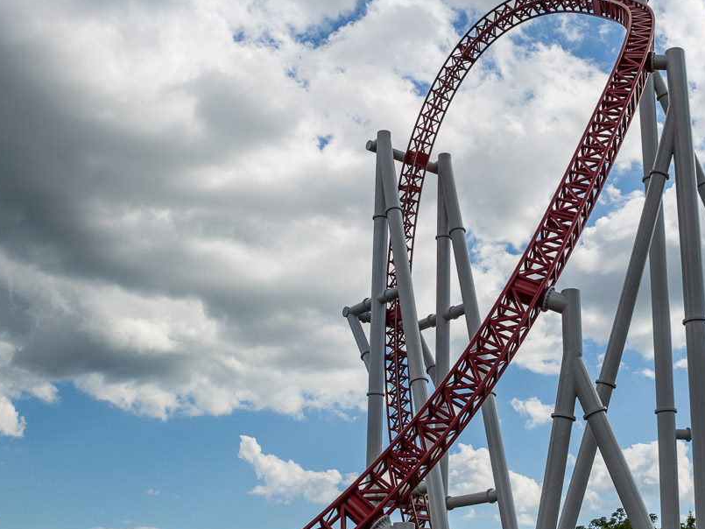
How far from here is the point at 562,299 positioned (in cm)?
1257

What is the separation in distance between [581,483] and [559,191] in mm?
4722

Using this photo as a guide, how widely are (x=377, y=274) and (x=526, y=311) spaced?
611 cm

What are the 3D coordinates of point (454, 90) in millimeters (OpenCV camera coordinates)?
(2533, -4322, 21417)

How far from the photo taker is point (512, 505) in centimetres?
1514

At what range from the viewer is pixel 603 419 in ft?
38.0

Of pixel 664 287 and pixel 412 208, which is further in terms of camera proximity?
pixel 412 208

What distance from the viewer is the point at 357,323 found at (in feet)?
65.5

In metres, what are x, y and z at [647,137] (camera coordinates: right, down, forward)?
(5.52, -2.36, 16.06)

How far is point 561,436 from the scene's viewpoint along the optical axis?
1186 cm

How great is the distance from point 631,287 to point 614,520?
14949 millimetres

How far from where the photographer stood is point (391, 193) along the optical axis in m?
17.6

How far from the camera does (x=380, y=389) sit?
17.7 metres

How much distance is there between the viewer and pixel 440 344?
18.0m

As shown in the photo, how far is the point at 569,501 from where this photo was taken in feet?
40.0

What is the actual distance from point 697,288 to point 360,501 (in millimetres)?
6067

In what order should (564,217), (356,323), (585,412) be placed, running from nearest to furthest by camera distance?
(585,412)
(564,217)
(356,323)

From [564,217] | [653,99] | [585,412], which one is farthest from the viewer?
[653,99]

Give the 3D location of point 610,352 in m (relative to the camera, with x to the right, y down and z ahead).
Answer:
(4.14, 1.41, 13.59)

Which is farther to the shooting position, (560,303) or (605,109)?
(605,109)

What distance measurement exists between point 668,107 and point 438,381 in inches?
284

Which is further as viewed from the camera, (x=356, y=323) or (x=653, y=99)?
(x=356, y=323)

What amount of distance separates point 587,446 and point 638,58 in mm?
7120
